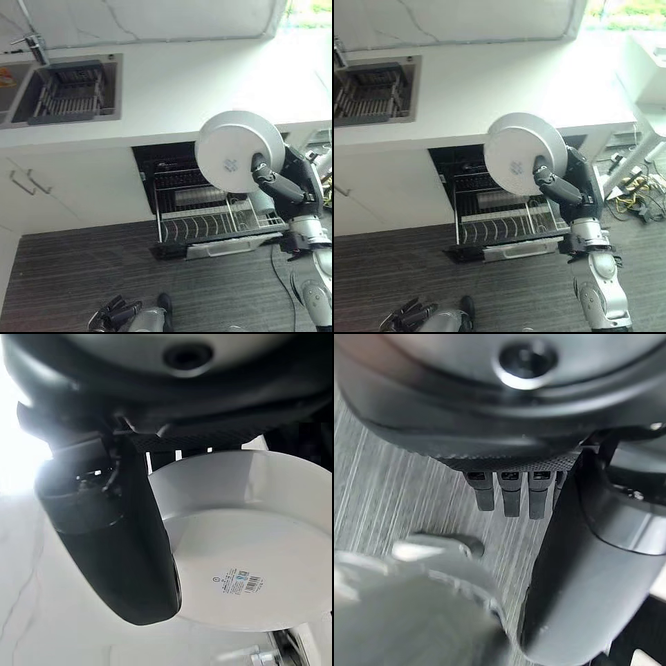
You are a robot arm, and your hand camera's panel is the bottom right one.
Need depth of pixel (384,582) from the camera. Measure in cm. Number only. 15.9
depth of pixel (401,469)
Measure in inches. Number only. 20.4
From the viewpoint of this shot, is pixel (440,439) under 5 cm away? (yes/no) no
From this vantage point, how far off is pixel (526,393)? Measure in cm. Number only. 4.9
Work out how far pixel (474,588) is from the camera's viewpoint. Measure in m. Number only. 0.162
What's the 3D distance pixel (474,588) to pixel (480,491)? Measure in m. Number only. 0.075
